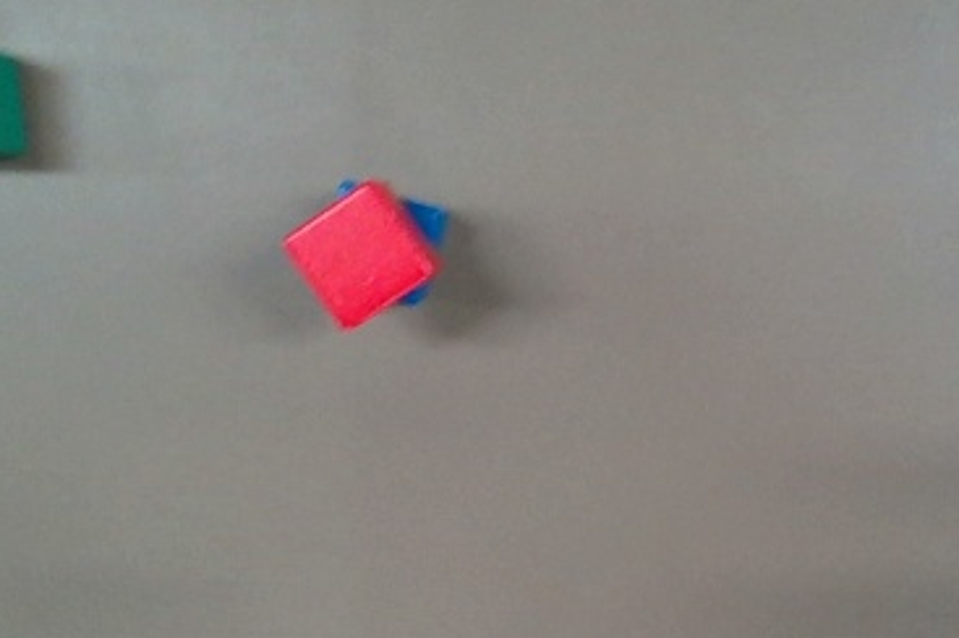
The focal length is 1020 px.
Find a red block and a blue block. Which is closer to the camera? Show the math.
Red block: at (359, 252), depth ~ 45.0 cm
Blue block: at (429, 218), depth ~ 50.2 cm
Comparison: 45.0 < 50.2
Answer: red block
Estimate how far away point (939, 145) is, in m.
0.53
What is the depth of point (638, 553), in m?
0.58
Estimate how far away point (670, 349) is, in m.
0.56
